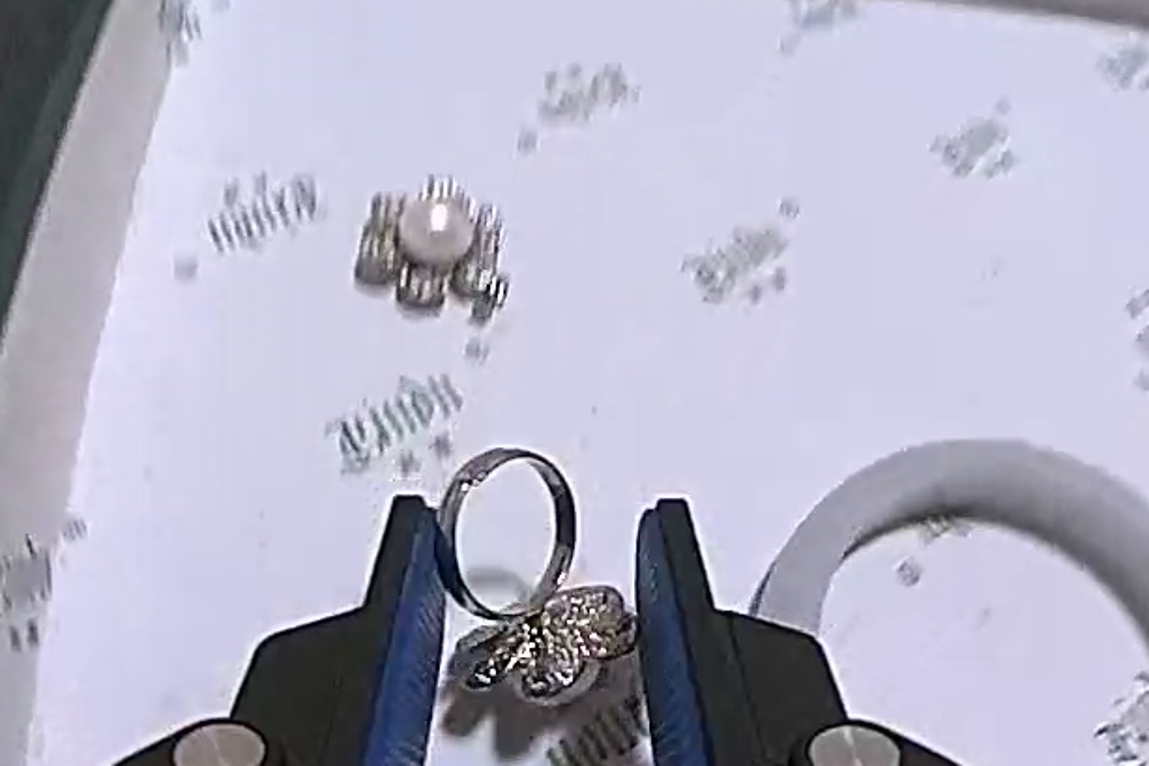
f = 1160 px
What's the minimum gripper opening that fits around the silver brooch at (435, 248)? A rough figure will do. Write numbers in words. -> Two centimetres.
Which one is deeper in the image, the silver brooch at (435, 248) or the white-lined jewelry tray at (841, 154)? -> The white-lined jewelry tray.
